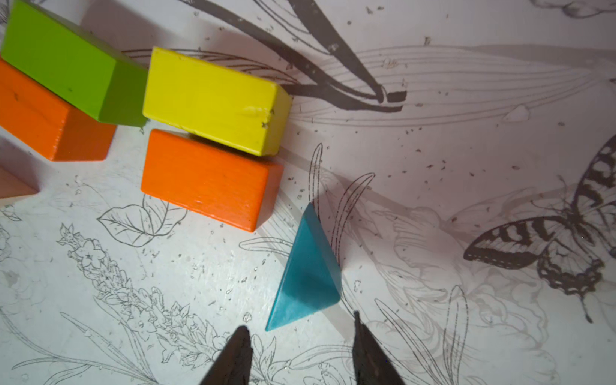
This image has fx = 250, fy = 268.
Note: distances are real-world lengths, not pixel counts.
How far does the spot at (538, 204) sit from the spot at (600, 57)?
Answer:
around 64 millimetres
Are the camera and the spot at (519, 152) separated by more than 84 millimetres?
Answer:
yes
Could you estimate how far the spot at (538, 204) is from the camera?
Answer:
around 126 millimetres
